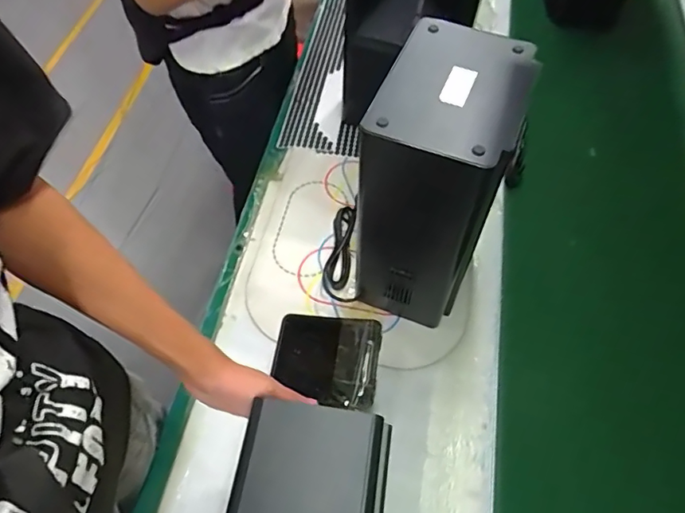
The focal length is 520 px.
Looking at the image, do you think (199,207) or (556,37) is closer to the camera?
(556,37)

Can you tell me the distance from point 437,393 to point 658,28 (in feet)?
2.68

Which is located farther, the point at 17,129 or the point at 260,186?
the point at 260,186

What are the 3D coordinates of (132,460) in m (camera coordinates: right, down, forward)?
(-0.231, 0.224, 0.572)

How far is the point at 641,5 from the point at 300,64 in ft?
2.25

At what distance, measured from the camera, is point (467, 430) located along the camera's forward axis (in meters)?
0.69

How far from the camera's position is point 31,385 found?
1.234ft

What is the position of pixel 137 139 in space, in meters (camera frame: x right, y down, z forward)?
(-0.792, -0.451, 2.006)

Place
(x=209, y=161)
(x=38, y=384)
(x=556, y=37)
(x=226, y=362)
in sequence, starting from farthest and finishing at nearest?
(x=209, y=161) > (x=556, y=37) > (x=226, y=362) > (x=38, y=384)

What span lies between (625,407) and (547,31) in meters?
0.81

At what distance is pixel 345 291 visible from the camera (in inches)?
30.71

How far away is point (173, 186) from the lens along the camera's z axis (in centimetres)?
203.1

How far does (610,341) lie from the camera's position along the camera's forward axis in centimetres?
100.0

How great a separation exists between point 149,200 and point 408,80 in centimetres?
162.9

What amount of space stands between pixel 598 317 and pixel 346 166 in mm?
569

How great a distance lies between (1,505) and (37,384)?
0.08 m

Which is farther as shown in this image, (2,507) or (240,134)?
(240,134)

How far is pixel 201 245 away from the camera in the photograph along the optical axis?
2041 millimetres

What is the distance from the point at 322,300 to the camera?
788 millimetres

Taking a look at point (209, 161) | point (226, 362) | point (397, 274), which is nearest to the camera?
point (226, 362)

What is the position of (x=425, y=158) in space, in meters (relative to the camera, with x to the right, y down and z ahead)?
(0.078, -0.092, 0.486)

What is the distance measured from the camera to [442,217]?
540mm

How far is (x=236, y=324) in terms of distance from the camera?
774mm
